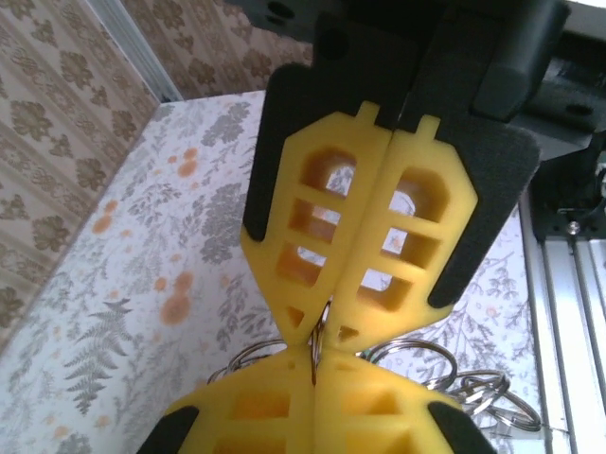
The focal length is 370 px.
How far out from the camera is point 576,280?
38.8cm

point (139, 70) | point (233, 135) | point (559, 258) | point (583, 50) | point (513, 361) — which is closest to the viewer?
point (583, 50)

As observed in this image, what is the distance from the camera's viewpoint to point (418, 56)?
6.8cm

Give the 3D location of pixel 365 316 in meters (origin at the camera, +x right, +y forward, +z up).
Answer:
(0.014, 0.085, -0.021)

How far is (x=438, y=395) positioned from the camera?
2.60 inches

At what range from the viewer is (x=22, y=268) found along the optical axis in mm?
610

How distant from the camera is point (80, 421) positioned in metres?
0.451

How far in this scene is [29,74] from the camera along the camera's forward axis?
2.028ft

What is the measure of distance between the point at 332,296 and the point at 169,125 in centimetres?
79.9

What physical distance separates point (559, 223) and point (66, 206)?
2.564ft

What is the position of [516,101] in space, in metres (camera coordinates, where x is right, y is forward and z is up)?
(0.036, 0.063, 0.022)

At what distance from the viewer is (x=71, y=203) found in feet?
2.261

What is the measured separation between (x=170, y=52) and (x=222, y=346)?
2.202 ft

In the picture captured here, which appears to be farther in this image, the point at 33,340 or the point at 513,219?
the point at 33,340

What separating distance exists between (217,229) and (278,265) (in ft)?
1.644

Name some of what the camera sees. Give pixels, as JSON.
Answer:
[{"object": "keyring", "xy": [485, 388]}]

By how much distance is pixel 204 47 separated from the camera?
782mm

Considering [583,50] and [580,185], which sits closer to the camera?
[583,50]
